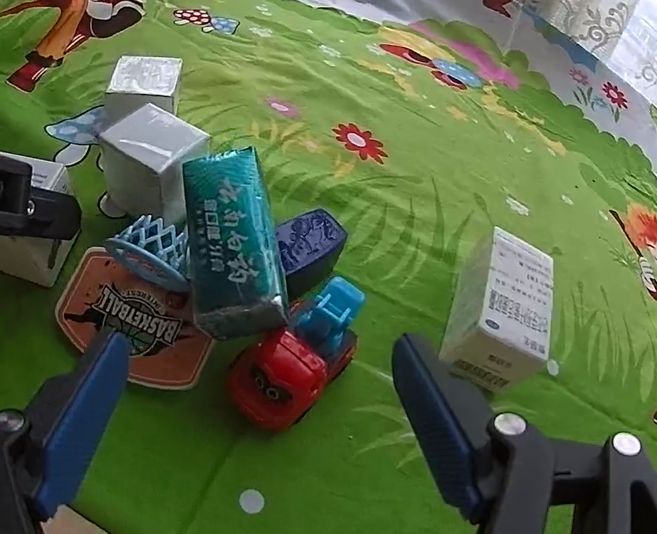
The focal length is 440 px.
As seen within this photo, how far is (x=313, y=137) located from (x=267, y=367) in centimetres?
17.2

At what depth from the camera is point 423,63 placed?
0.395 m

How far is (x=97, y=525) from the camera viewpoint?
125 millimetres

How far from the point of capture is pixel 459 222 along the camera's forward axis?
270mm

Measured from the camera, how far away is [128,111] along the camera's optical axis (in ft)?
0.681

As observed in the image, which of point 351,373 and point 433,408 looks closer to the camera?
point 433,408

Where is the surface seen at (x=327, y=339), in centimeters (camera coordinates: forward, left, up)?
(16.1, 0.0, -2.7)

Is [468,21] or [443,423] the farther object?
[468,21]

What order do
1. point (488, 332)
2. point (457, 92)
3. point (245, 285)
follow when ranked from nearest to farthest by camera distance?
point (245, 285) < point (488, 332) < point (457, 92)

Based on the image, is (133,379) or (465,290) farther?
(465,290)

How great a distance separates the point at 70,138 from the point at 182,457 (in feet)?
0.600

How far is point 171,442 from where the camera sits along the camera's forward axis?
152mm

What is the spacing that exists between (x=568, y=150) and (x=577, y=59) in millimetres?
190

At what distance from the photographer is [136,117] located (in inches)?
6.90

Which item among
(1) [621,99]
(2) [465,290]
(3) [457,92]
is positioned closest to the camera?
(2) [465,290]

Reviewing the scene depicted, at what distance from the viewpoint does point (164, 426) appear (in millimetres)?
154

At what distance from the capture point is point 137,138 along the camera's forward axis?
0.552 feet

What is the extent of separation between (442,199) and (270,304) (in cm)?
17.5

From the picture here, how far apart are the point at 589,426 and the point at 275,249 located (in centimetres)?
21.1

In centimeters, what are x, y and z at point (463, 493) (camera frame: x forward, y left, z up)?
(7.1, -2.6, -4.2)

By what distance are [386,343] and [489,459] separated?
0.132 meters

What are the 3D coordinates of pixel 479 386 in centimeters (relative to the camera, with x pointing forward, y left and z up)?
(20.7, -7.7, -6.1)

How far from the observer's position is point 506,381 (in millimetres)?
193
